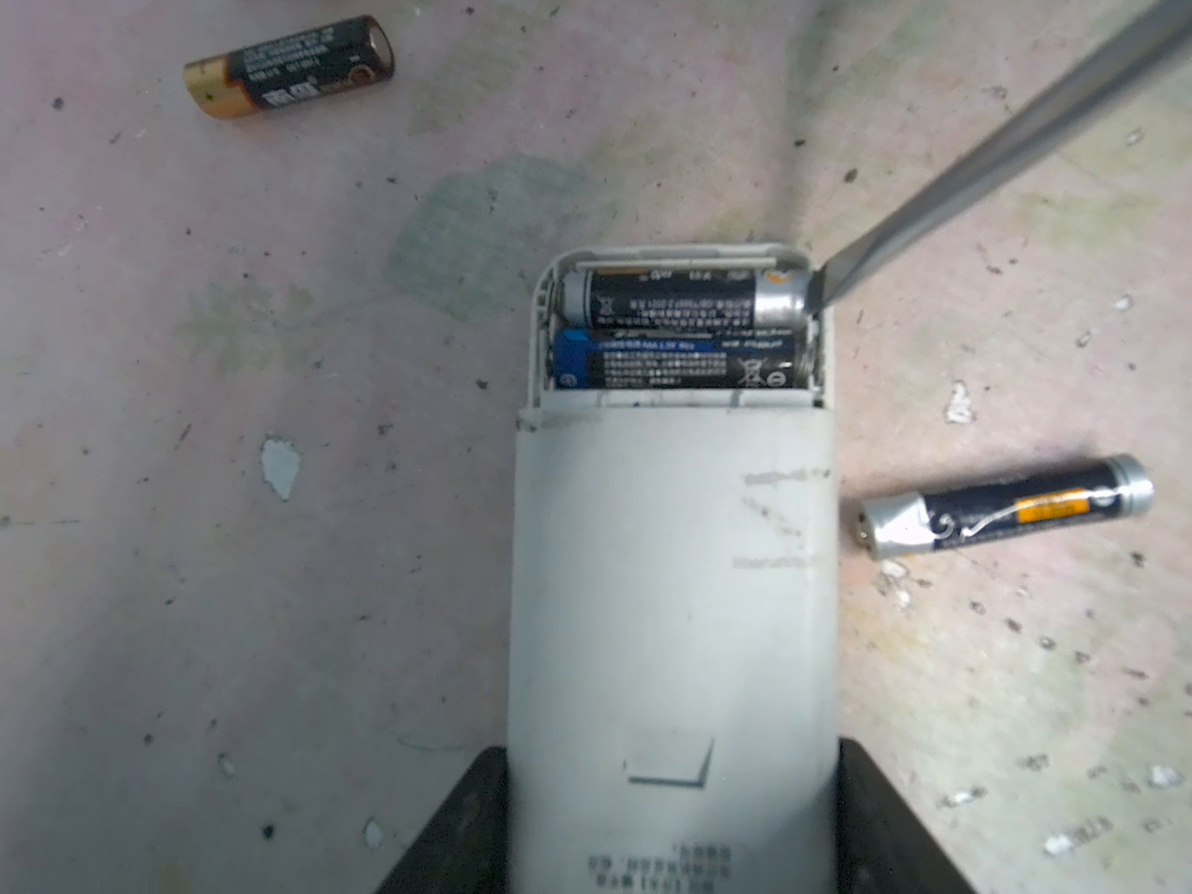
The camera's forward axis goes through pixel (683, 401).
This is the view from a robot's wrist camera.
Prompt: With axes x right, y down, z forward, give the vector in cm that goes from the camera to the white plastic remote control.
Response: 0.1, 2.1, 8.6

